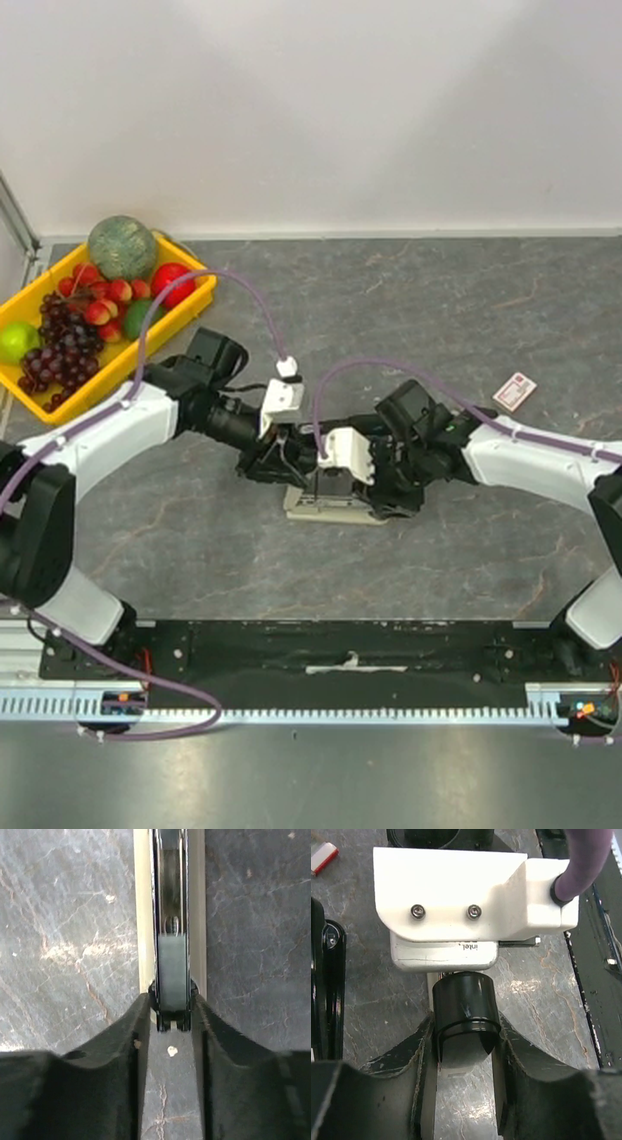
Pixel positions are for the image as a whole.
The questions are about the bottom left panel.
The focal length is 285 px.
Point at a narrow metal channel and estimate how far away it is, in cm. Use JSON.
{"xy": [170, 879], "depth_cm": 11.9}
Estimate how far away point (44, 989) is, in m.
0.17
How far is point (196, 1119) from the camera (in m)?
0.19
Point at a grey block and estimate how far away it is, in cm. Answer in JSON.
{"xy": [174, 966], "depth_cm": 13.2}
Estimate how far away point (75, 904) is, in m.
0.15
